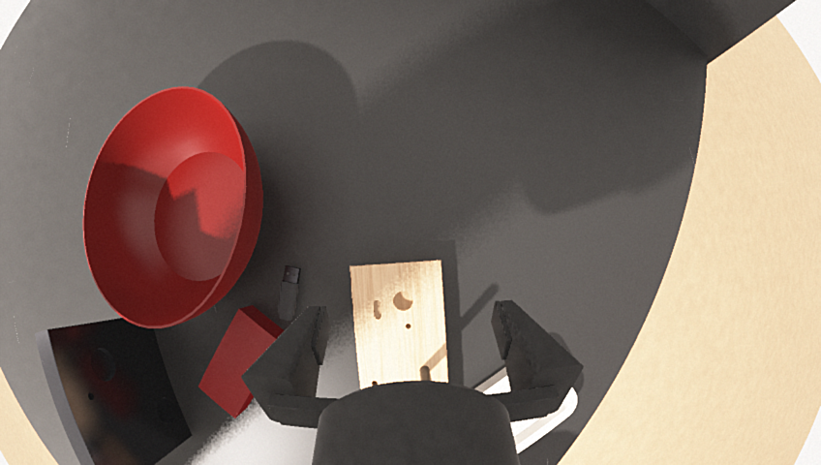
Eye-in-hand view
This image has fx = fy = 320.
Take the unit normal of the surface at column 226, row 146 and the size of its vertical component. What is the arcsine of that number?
approximately 42 deg
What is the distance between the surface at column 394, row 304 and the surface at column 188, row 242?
approximately 0.188 m
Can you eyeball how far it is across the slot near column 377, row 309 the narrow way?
approximately 0.005 m
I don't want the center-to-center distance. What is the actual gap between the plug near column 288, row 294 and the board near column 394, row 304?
approximately 0.041 m
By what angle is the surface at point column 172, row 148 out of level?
approximately 52 deg
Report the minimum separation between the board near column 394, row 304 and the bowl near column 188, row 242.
approximately 0.069 m
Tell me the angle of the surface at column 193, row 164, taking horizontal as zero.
approximately 0 deg
